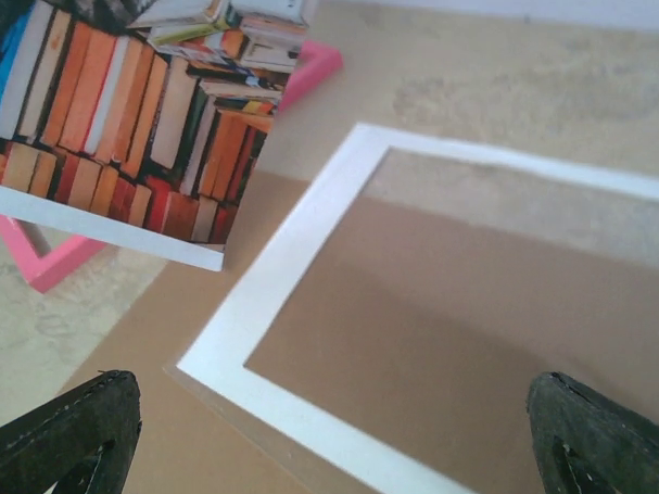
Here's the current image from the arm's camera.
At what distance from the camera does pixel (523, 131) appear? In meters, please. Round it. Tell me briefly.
The distance from the camera to pixel (523, 131) is 0.40 m.
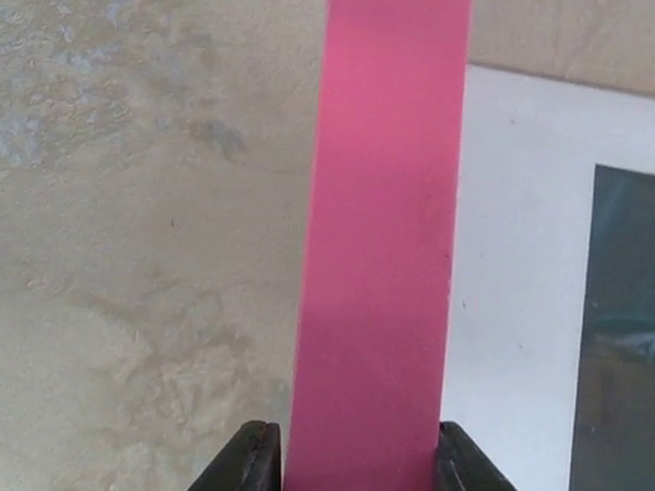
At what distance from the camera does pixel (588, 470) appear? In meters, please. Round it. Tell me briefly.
The distance from the camera to pixel (588, 470) is 0.17 m.
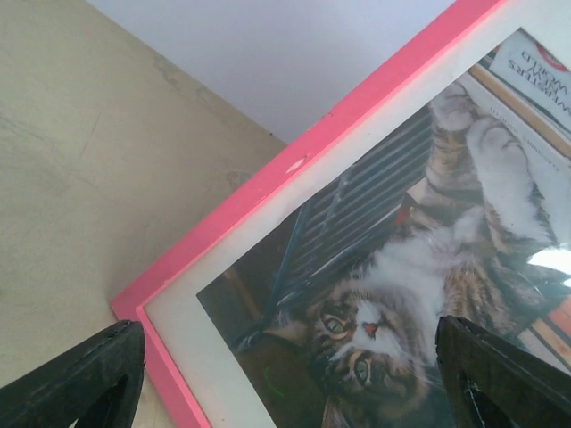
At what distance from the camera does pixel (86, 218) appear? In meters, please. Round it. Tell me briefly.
The distance from the camera to pixel (86, 218) is 0.33 m.
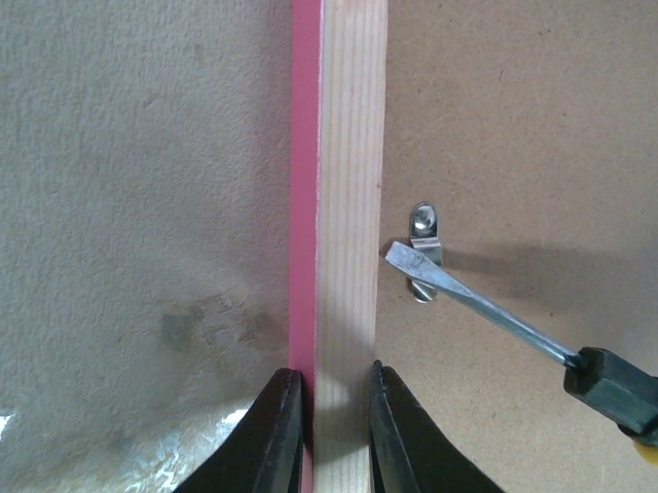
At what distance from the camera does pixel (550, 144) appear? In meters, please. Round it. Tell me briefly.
The distance from the camera to pixel (550, 144) is 0.12 m.
